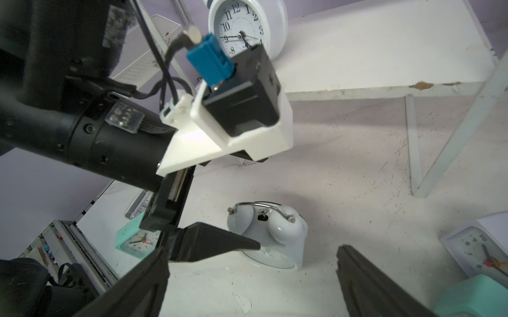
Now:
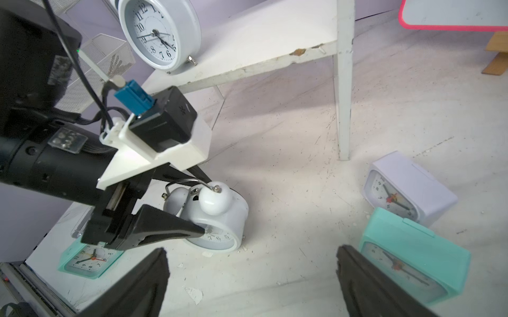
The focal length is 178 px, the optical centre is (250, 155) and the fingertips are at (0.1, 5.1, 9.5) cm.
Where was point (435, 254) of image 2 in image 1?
out of view
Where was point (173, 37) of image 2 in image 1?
[261, 41]
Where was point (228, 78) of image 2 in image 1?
[319, 97]
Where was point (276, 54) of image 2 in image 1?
[390, 83]
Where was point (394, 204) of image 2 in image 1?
[495, 269]
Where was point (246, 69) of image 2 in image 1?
[345, 92]
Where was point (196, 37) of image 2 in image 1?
[282, 41]
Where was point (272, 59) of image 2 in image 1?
[383, 87]
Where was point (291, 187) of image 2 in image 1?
[352, 214]
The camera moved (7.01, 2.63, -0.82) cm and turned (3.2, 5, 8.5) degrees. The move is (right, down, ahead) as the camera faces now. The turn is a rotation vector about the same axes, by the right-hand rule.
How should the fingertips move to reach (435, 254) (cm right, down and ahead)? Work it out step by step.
Same point in image 1: out of view, so can't triangulate
Depth ≈ 12.8 cm
Right of the camera ≈ 13.3 cm
Down from the camera ≈ 6.7 cm
Offset = (right, down, depth) - fingertips = (13.3, 6.7, 12.8) - (0.1, 5.1, 9.5) = (13.2, 1.6, 3.3) cm
Would the fingertips close on that exact spot? no
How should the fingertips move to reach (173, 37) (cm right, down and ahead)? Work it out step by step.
Same point in image 1: (261, 41)
Lens distortion: small
With the camera's turn undone = (261, 41) rotated by (-3.2, -5, -8.5) degrees = (230, 55)
Shift in x = 230 - 173 = 57 px
Pixels from centre = 230 - 250 = -20 px
Depth = (focal length * move right - pixels from centre * move ahead) / shift = (178 * 7.01 - (-20) * (-0.82)) / 57 = (1247.78 - 16.4) / 57 = 1231.38 / 57 = 21.6 cm
Right of the camera ≈ -9.4 cm
Down from the camera ≈ -13.3 cm
Offset = (right, down, depth) - fingertips = (-9.4, -13.3, 21.6) - (0.1, 5.1, 9.5) = (-9.5, -18.4, 12.1) cm
Would the fingertips close on that exact spot? no
